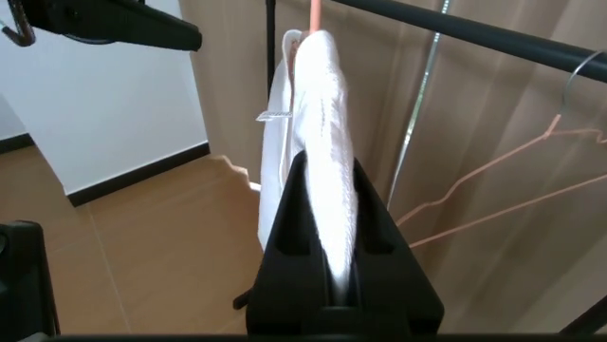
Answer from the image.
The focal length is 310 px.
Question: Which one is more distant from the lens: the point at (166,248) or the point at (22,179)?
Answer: the point at (22,179)

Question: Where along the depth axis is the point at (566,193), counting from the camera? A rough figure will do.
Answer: 55 centimeters

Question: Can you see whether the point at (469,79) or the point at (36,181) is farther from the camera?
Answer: the point at (36,181)

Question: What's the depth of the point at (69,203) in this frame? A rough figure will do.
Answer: 178 centimeters

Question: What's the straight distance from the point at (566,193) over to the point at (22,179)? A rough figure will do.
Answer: 263 centimeters

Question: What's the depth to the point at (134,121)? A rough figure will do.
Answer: 178 centimeters

